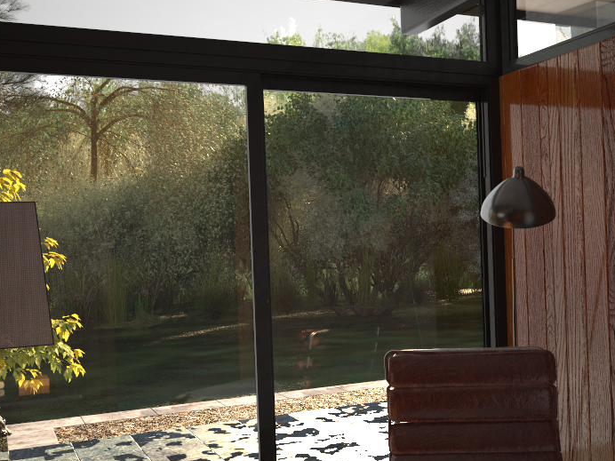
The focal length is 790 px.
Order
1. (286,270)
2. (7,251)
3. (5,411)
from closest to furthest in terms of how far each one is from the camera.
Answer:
(7,251) → (5,411) → (286,270)

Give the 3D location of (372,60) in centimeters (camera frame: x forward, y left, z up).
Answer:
(316, -26, 68)

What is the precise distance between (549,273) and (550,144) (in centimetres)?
51

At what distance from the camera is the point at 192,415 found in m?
2.87

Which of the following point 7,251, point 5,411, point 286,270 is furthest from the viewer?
point 286,270

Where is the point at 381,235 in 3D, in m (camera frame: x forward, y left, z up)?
(3.22, -0.30, -0.02)

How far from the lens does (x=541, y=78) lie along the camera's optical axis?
3115 millimetres

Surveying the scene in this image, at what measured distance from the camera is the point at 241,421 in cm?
293

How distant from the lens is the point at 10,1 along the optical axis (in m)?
2.69

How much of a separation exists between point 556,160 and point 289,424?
147 cm

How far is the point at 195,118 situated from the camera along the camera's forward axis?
2903 millimetres

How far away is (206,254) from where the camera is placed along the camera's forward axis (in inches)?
114

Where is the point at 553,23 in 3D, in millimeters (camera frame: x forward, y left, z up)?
(3097, -977, 824)

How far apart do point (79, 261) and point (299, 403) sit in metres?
0.99

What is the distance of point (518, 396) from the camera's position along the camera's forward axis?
2621 mm

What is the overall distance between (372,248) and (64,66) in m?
1.33

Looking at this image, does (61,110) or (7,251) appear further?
(61,110)

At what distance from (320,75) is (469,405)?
1369mm

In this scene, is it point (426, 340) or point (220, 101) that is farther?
point (426, 340)

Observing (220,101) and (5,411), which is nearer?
(5,411)

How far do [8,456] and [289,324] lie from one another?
1068 mm

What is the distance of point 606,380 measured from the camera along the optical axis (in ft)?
9.19

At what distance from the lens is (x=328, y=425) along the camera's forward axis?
3.11 metres
